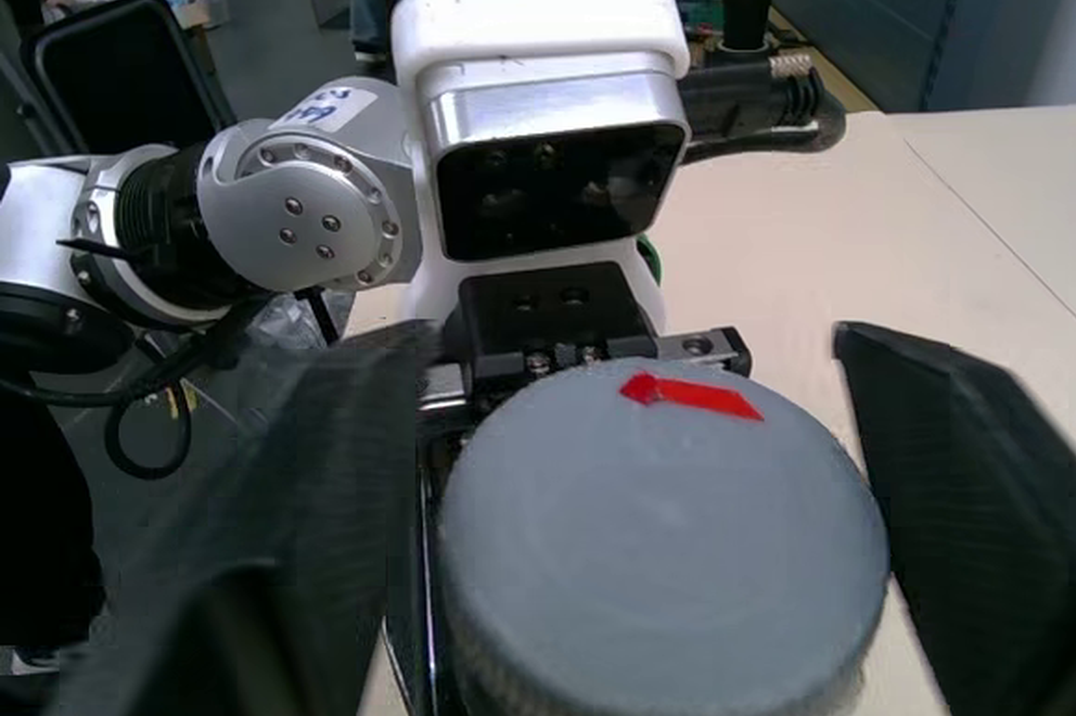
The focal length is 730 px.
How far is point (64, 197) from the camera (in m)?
0.255
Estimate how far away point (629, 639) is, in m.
0.064
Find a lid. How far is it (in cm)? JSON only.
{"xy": [659, 551], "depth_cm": 7.0}
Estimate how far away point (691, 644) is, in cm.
6.4
